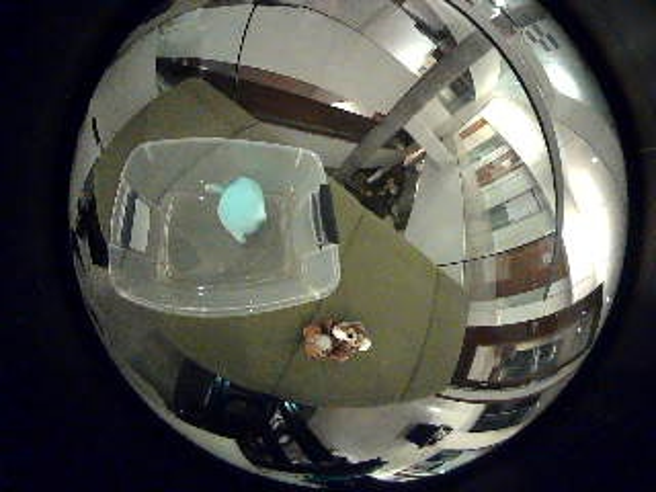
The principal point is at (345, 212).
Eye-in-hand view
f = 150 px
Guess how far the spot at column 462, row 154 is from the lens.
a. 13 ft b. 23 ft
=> a
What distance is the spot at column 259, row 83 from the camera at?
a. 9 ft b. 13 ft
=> a
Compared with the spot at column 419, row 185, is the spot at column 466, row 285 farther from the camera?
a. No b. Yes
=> a
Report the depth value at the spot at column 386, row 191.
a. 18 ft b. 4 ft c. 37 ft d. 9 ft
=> a
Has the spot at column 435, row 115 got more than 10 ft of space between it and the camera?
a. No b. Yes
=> b
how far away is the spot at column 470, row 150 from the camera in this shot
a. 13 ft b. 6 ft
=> a
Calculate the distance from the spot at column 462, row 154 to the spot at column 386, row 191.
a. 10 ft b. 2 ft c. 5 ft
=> a
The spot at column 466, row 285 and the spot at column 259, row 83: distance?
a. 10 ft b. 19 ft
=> b
